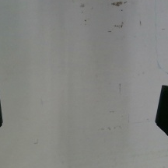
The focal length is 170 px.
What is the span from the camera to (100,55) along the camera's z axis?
0.882 feet

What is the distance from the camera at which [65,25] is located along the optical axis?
254 mm

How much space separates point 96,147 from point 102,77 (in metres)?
0.11

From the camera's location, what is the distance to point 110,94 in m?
0.28

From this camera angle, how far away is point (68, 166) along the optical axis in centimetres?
27.3

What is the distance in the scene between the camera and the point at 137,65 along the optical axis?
282 mm

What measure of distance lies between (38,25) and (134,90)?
0.18 metres

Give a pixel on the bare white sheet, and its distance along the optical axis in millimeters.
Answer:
(62, 86), 261 millimeters

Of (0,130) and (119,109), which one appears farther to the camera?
(119,109)

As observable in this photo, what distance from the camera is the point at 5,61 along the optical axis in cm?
24.1

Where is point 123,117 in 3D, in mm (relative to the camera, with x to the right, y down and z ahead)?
(63, 55, 285)

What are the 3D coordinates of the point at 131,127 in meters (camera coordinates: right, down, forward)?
(0.077, 0.071, 0.289)

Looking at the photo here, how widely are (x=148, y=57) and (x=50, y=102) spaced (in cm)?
17.1

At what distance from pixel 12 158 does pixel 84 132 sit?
0.12 metres

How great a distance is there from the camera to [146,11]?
0.28 m

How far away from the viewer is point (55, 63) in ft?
0.84

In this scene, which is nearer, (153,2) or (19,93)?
(19,93)

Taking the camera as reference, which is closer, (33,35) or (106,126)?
(33,35)
